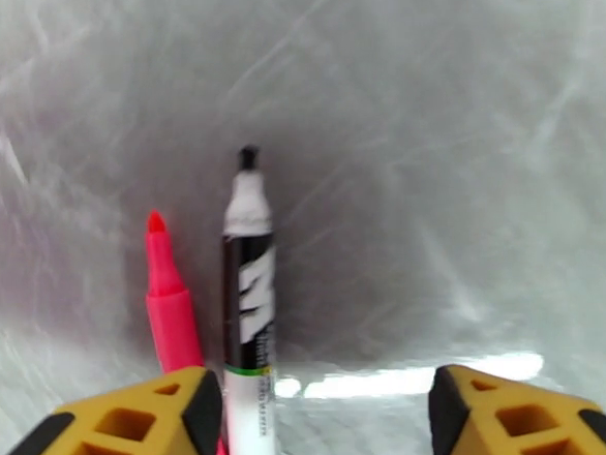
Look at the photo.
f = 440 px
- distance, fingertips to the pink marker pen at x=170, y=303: 6 centimeters
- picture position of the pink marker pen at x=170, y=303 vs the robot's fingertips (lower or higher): higher
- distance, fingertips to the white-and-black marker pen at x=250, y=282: 5 centimeters
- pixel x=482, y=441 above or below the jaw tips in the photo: below
